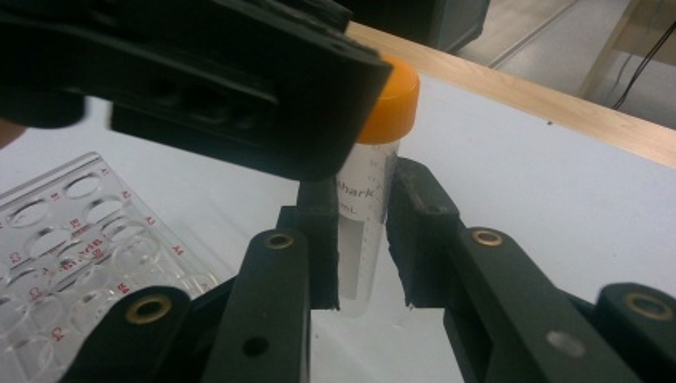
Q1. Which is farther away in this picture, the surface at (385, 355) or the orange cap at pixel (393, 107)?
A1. surface at (385, 355)

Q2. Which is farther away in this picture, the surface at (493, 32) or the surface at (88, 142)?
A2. surface at (493, 32)

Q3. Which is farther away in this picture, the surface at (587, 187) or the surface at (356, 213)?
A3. surface at (587, 187)

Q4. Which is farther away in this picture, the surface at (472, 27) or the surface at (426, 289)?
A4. surface at (472, 27)

